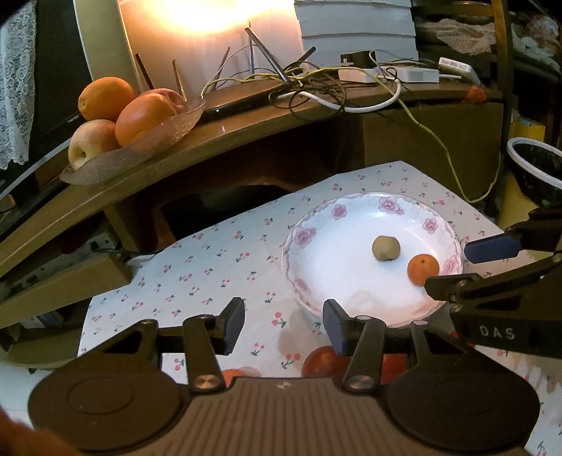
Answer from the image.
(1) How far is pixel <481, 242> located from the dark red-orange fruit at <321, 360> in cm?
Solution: about 15.1 cm
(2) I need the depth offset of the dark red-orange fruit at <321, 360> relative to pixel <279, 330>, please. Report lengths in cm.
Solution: about -6.3 cm
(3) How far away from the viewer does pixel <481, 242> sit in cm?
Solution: about 15.9 cm
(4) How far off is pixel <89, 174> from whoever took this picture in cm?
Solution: about 23.8 cm
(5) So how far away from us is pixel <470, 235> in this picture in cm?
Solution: about 25.8 cm
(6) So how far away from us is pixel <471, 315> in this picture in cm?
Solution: about 9.3 cm
